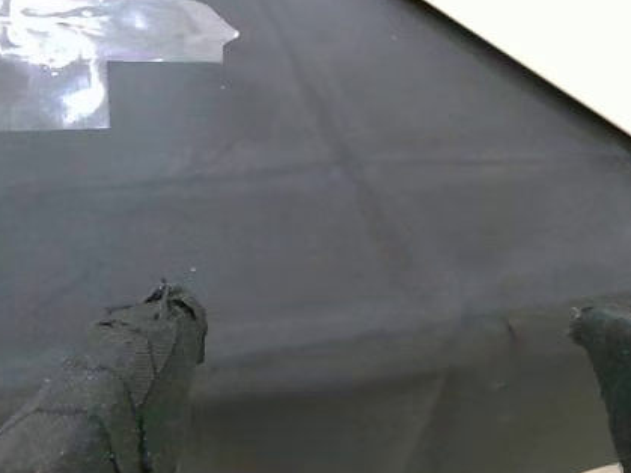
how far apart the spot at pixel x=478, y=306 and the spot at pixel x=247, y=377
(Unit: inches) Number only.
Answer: 3.3
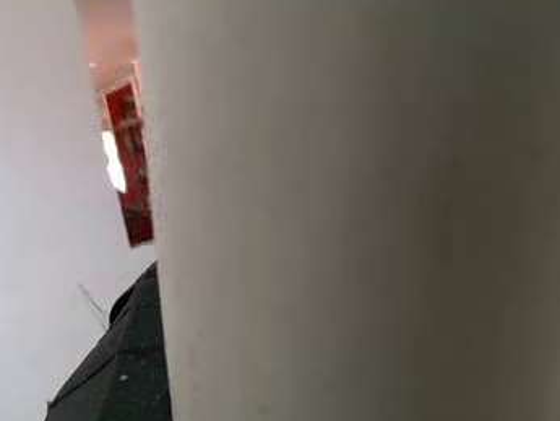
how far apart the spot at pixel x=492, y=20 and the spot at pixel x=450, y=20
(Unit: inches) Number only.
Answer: 0.1
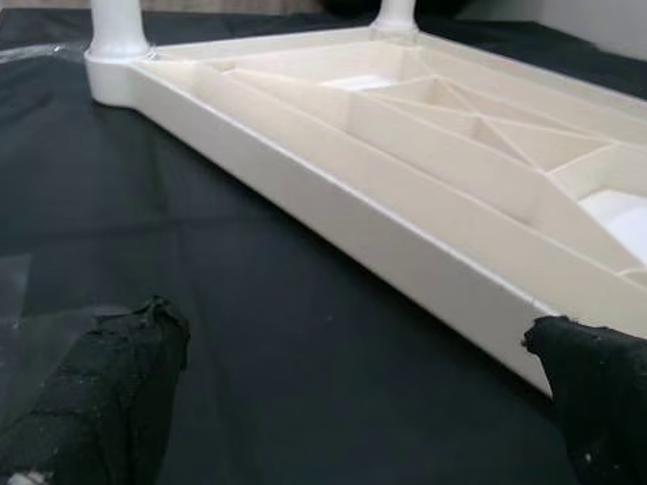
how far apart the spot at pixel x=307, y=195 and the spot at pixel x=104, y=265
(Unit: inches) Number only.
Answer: 4.4
